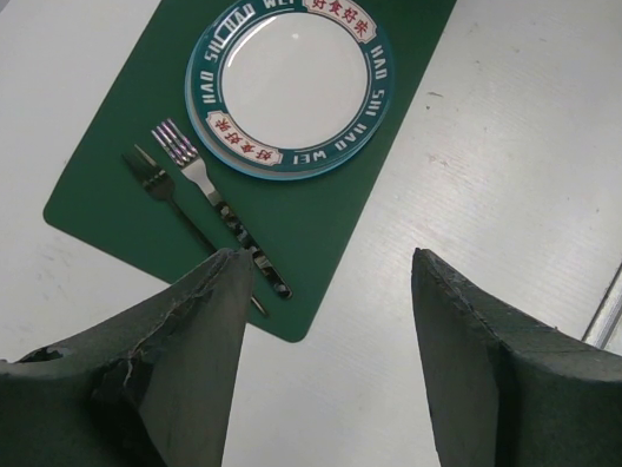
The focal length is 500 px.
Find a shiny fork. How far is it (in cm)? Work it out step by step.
Location: (174, 144)
Endpoints: (160, 125), (291, 291)
Apparent size = sqrt((291 - 160)**2 + (291 - 125)**2) = 211 px
Physical size ~ 22.3 cm
Depth = focal length * physical size / apparent size = 500 * 22.3 / 211 = 52.8 cm
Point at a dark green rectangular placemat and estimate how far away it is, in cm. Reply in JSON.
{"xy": [299, 215], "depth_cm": 49.7}
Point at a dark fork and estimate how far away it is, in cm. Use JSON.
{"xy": [154, 179], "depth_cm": 51.2}
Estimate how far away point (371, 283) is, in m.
0.48
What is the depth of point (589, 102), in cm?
49.8
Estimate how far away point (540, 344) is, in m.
0.08
